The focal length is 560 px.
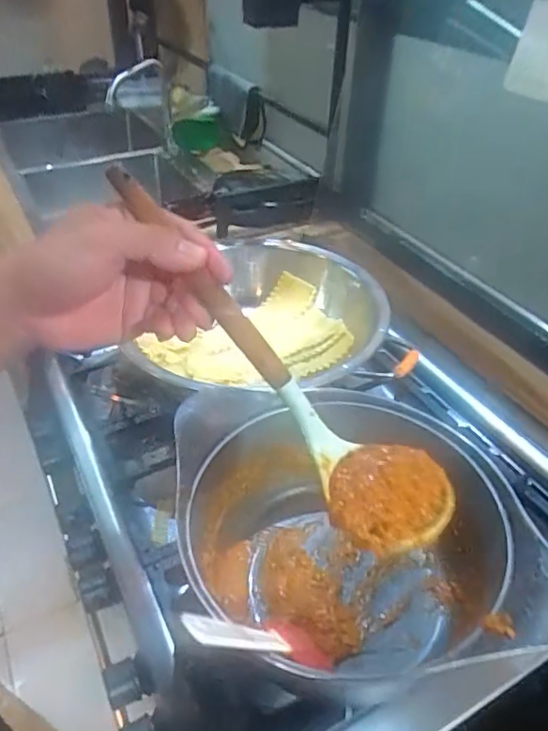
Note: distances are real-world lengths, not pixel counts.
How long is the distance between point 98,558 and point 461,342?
2.032ft

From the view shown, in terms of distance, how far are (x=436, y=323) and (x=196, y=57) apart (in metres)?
1.17

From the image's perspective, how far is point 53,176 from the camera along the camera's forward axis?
1.39 m

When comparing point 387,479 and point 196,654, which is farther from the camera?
point 196,654

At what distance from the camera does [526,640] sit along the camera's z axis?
393mm

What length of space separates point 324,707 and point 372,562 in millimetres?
144

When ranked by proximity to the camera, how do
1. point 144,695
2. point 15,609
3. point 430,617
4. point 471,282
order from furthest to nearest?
1. point 15,609
2. point 471,282
3. point 144,695
4. point 430,617

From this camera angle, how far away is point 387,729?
515 millimetres

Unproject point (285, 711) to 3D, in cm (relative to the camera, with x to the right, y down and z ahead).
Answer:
(1.1, 31.6, 51.1)

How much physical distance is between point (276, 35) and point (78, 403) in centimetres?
73.7

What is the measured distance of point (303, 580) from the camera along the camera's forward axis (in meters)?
0.57

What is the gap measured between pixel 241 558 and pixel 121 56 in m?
1.85

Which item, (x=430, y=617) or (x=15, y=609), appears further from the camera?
(x=15, y=609)

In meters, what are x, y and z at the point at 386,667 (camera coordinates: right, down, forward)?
(0.104, 0.279, 0.516)

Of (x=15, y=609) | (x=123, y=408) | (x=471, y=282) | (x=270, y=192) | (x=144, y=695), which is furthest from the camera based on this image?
(x=15, y=609)

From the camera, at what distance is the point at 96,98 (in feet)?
6.30

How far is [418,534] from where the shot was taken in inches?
12.89

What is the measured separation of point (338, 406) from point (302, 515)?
0.13 meters

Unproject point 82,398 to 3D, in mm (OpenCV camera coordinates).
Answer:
(-295, 51, 860)

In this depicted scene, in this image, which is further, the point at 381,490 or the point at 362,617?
the point at 362,617

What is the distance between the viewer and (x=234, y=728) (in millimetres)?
521

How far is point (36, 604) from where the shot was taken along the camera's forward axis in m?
1.45

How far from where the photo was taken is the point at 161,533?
0.68m
